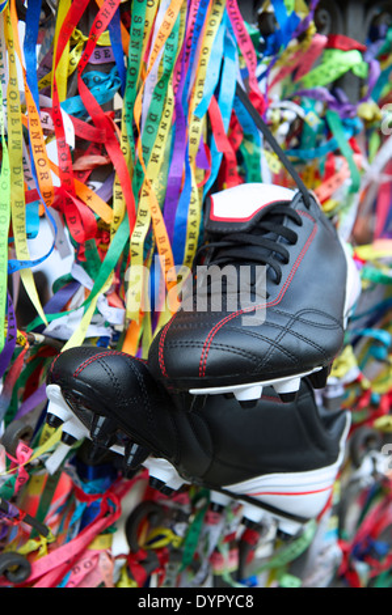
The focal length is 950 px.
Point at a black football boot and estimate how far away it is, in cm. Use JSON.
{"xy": [201, 436], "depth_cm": 77.5}
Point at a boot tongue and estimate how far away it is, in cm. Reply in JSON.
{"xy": [243, 207], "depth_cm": 78.8}
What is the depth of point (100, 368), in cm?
71.4
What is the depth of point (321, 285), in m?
0.78
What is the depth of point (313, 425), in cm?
84.2
